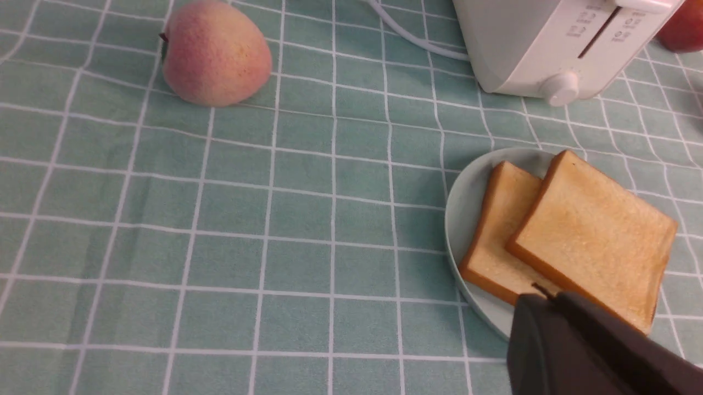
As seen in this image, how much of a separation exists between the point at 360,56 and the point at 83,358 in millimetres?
322

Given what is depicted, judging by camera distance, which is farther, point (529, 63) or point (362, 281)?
point (529, 63)

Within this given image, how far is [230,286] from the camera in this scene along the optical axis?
1.038 ft

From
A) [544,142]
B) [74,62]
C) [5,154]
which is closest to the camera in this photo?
[5,154]

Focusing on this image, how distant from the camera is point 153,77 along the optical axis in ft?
1.236

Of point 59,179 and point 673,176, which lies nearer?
point 59,179

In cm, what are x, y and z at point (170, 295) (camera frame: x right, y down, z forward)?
(-11.2, 5.6, 30.2)

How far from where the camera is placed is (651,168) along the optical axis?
50.0 centimetres

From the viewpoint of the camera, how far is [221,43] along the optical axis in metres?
0.327

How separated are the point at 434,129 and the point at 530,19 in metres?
0.112

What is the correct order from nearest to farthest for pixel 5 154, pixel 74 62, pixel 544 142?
pixel 5 154 → pixel 74 62 → pixel 544 142

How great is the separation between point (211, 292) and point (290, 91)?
0.182 m

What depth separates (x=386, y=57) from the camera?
1.507ft

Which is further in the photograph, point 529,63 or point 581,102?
point 581,102

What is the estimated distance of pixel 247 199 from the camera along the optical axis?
35.0 cm

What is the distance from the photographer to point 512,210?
38.6 centimetres

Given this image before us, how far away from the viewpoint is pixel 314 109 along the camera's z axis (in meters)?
0.409

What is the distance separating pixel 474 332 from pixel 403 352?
58 millimetres

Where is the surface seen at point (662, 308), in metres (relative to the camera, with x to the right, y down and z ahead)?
(0.266, 0.090, 0.432)

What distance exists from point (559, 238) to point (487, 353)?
0.100m

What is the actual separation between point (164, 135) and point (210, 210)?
0.221ft

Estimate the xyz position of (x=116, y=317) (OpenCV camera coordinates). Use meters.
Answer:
(-0.136, 0.065, 0.286)

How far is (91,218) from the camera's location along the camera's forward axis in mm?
310
